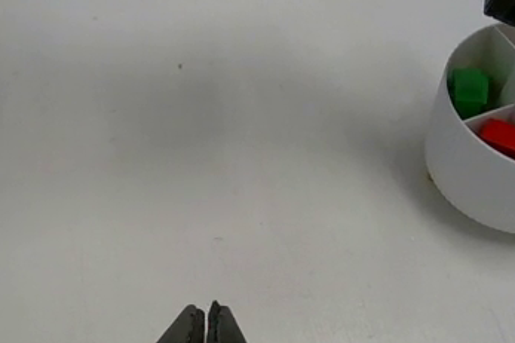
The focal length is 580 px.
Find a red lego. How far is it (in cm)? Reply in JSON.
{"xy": [514, 141], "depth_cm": 38.3}
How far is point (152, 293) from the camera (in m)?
0.444
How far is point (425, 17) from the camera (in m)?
0.580
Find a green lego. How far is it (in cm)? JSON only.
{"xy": [471, 83], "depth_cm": 40.9}
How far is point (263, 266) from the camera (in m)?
0.450
